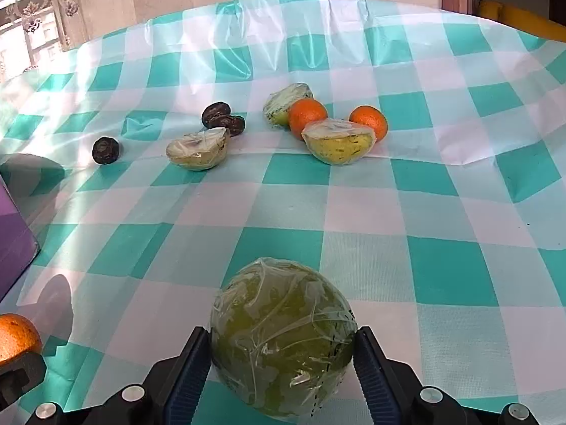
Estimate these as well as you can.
Tell me how wide the green plastic-wrapped fruit located at (283,328) is.
[1] 5.4 cm [2] 2.1 cm [3] 8.7 cm [4] 3.3 cm
=> [1]
What's the distance from my viewpoint to the orange located at (368,116)?
[1] 42.6 cm [2] 27.1 cm
=> [2]
Could you tell me how far apart the green plastic-wrapped fruit located at (283,328) and the orange located at (368,116) really are?
[1] 50.7 cm [2] 25.0 cm [3] 12.3 cm
=> [2]
